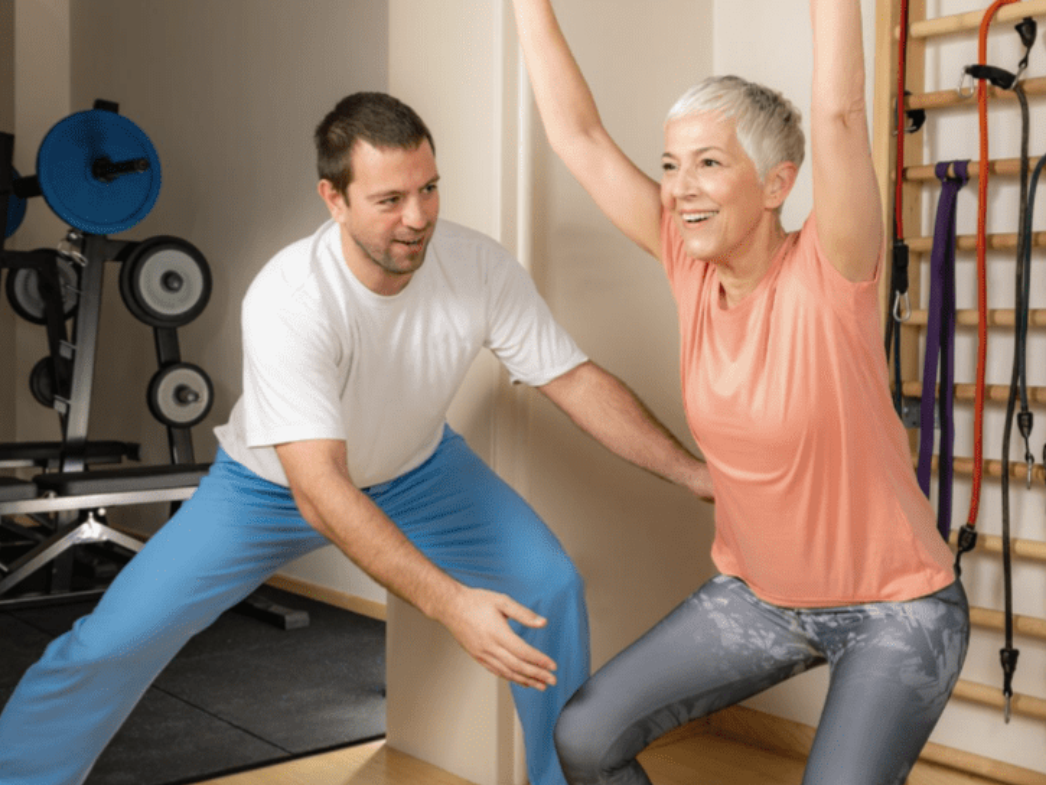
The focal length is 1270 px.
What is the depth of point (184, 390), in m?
4.48
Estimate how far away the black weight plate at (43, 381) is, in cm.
530.5
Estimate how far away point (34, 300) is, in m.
5.18
